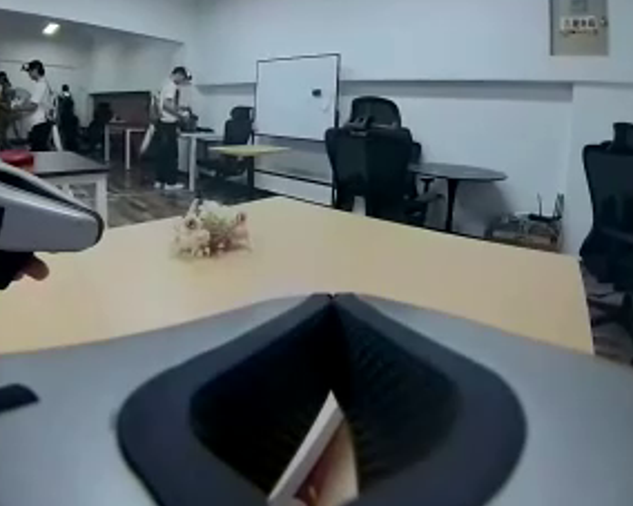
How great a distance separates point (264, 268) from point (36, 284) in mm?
426

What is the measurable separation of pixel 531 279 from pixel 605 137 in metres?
2.256

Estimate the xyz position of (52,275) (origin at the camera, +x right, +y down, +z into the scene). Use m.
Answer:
(-0.488, 0.073, 0.570)

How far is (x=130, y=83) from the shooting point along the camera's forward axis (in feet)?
17.621

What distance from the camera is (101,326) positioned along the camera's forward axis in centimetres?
47.0

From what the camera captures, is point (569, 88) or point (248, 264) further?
point (569, 88)

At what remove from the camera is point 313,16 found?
9.818ft

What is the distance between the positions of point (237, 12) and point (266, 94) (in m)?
1.452

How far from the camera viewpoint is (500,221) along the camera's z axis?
8.191 feet

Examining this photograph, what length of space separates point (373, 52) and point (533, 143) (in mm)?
1690

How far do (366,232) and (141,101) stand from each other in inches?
235.46

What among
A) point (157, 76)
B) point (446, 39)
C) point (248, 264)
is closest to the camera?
point (248, 264)

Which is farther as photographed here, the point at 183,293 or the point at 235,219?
the point at 235,219

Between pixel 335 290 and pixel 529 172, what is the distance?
250.4cm

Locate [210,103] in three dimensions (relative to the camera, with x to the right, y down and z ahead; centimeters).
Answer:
(-160.0, -209.9, 448.0)

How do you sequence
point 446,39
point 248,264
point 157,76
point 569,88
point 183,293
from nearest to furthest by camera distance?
point 183,293 → point 248,264 → point 569,88 → point 446,39 → point 157,76

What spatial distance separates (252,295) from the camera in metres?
0.601

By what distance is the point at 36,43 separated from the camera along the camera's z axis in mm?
4084

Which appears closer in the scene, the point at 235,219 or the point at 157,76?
the point at 235,219

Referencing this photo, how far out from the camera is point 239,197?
4.029 metres

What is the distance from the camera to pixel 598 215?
1444mm

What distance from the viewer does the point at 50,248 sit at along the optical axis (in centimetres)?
16.9

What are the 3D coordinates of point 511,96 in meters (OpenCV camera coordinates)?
(1.601, -1.169, 2.257)
